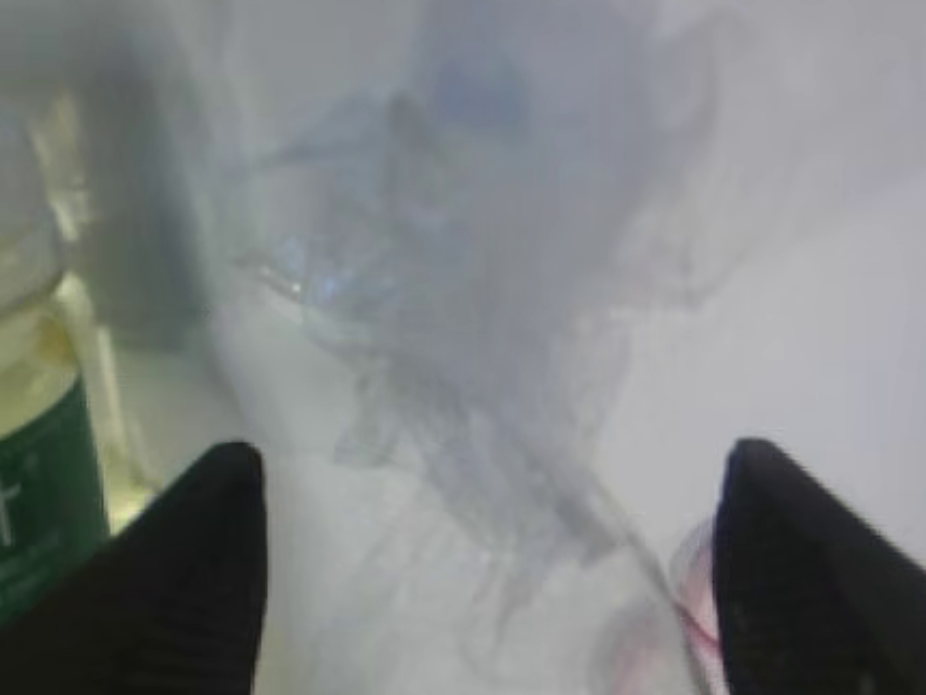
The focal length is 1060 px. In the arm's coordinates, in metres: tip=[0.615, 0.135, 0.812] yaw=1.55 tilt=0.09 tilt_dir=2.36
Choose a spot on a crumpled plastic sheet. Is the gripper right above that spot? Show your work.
Crumpled plastic sheet: at (473, 247)
Spot straight below the gripper: (473, 355)
Offset right in the picture: about 0.000 m
Offset up in the picture: about 0.017 m
Picture right, in the arm's axes = (cos(yaw), sin(yaw)) = (cos(1.55), sin(1.55)) = (0.021, 1.000)
Picture up, in the arm's axes = (-sin(yaw), cos(yaw)) = (-1.000, 0.021)
Move = offset right * picture right + offset up * picture up = 0.000 * (0.021, 1.000) + 0.017 * (-1.000, 0.021) = (-0.017, 0.000) m
New position = tip + move = (0.615, 0.135) + (-0.017, 0.000) = (0.598, 0.135) m
Distance to move = sqrt((-0.017)^2 + 0.000^2) = 0.017 m
Lined up (within 0.02 m)? 0.017 < 0.02, so yes
